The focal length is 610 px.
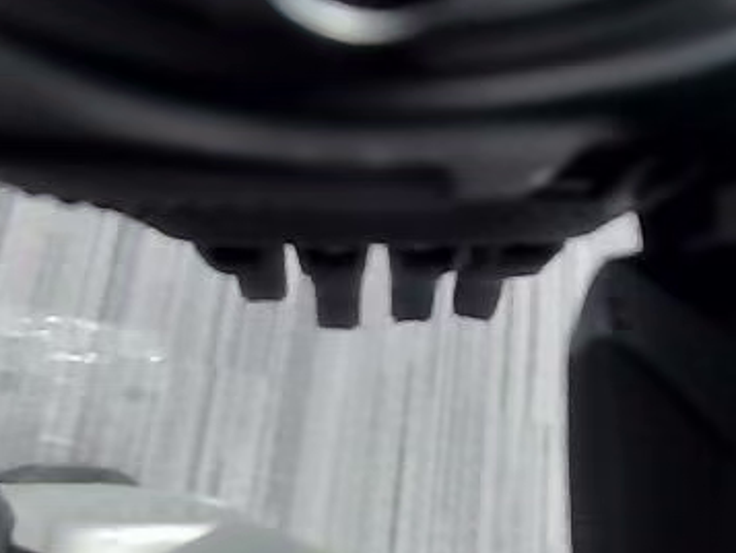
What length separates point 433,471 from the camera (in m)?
0.672

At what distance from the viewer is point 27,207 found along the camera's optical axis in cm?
56.8

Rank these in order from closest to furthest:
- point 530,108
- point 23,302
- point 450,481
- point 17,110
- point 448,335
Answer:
point 530,108, point 17,110, point 23,302, point 450,481, point 448,335

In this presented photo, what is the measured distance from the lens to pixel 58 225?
1.898 feet

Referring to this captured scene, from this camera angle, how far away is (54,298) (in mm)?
557

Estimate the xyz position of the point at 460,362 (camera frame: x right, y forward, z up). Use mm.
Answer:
(112, 726, -106)

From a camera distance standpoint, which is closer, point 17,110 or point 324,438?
point 17,110

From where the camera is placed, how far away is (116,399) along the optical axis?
0.550m

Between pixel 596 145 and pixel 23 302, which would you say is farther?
pixel 23 302

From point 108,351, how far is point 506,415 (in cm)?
45.1

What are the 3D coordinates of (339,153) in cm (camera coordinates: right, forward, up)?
(-0.2, 5.3, 1.0)

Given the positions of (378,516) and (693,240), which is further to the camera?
(378,516)

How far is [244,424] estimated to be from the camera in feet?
1.952

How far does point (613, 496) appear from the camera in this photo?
5.6 centimetres

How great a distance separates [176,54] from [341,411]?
2.023ft

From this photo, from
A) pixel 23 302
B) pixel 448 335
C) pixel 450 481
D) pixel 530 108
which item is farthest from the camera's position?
pixel 448 335

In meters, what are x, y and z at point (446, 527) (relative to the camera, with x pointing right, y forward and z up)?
(0.088, 0.659, -0.281)

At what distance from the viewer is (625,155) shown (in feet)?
0.167

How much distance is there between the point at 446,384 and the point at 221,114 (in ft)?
2.235

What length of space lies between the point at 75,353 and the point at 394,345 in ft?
1.073

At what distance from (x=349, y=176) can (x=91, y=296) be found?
1.888 feet

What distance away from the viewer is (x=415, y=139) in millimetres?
51

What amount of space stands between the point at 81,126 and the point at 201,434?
0.544 metres
